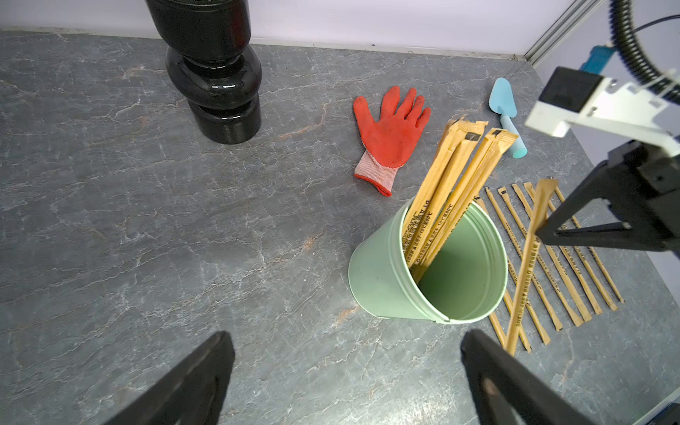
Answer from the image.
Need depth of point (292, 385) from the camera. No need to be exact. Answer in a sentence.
In this image, the depth of point (292, 385) is roughly 0.27 metres.
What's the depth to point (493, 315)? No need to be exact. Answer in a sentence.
The distance between the lens and point (493, 315) is 0.36 metres.
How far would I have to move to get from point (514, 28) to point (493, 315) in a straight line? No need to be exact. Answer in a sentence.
Going straight from point (514, 28) to point (493, 315) covers 0.65 metres.
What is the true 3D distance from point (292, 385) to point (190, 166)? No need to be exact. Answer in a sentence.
Measured in 3D, the distance from point (292, 385) to point (190, 166) is 0.29 metres.
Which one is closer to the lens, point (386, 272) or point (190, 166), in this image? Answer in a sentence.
Between point (190, 166) and point (386, 272), the nearer to the camera turns out to be point (386, 272).
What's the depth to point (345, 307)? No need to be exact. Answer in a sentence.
Judging by eye, point (345, 307) is 0.31 metres from the camera.
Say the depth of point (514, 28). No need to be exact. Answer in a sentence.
Looking through the camera, point (514, 28) is about 0.59 metres away.
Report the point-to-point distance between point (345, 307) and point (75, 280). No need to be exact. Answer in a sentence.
Taking depth into account, point (345, 307) and point (75, 280) are 0.30 metres apart.
